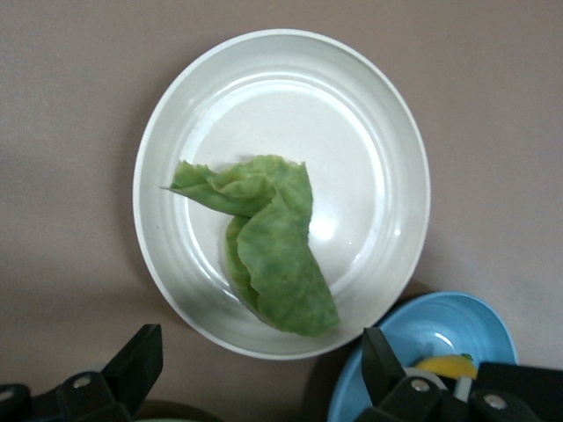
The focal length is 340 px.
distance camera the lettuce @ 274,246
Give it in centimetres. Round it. ~19 cm
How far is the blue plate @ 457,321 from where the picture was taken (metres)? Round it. ~0.29 m
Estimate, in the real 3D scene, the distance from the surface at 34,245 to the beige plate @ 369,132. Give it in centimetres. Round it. ~22 cm
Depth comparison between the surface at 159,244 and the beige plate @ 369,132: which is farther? The beige plate @ 369,132
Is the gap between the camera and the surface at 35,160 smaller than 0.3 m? Yes
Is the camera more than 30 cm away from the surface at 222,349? No
